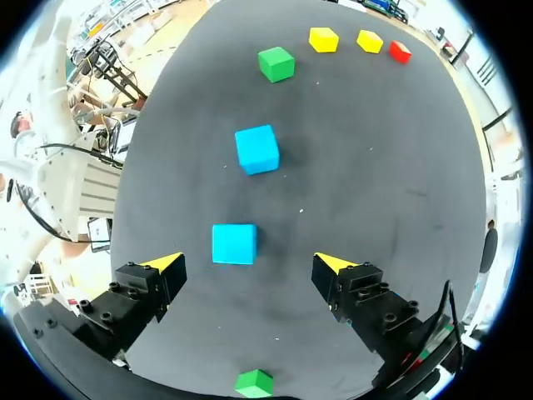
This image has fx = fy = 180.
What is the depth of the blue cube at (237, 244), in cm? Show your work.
Physical size ~ 3.3 cm
Edges: (211, 244), (256, 244)
Size in the image = 256 - 211 = 45 px
Distance = focal length * physical size / size in the image = 180 * 3.3 / 45 = 13.2 cm
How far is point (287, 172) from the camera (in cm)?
15.6
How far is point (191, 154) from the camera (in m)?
0.17
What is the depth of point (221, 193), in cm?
16.1
